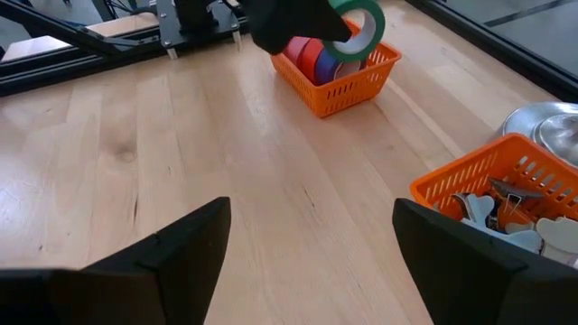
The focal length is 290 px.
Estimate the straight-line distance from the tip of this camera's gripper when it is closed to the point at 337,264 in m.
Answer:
0.15

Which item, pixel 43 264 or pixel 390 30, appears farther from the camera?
pixel 390 30

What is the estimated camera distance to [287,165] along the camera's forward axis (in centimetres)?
30.7

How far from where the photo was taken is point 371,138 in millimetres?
320

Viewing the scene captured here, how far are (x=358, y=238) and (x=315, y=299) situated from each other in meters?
0.06

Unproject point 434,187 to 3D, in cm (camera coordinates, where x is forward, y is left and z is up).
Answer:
(22.4, -11.3, -1.9)

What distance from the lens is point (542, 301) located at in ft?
0.17

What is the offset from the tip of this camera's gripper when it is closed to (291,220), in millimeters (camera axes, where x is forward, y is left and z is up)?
(157, 7, -34)

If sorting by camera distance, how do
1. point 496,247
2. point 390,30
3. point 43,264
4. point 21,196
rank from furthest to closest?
point 390,30, point 21,196, point 43,264, point 496,247

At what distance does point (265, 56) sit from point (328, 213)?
0.920ft

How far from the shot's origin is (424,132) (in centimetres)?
32.0

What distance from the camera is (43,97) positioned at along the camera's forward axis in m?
0.43

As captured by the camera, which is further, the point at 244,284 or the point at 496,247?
the point at 244,284

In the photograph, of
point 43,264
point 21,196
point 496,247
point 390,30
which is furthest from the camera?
point 390,30

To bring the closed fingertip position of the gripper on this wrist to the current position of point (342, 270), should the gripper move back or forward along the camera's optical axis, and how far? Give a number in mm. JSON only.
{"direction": "forward", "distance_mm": 125}

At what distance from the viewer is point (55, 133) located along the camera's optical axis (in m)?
0.38

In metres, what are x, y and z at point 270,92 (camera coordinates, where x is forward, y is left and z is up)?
(0.386, 0.022, 0.092)

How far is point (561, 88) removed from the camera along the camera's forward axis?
34.2 centimetres

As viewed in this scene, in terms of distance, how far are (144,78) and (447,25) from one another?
473 millimetres

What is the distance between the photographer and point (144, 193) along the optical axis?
0.30 m

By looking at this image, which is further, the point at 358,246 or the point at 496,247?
the point at 358,246

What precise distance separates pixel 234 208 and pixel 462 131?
0.26m

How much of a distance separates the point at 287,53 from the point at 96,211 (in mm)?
275

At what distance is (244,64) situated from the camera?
433 millimetres

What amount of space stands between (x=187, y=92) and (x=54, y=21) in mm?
204

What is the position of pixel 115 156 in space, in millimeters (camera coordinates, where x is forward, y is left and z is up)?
(338, 200, 7)

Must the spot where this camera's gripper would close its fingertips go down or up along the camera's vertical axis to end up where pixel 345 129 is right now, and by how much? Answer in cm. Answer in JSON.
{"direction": "up", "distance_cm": 5.6}
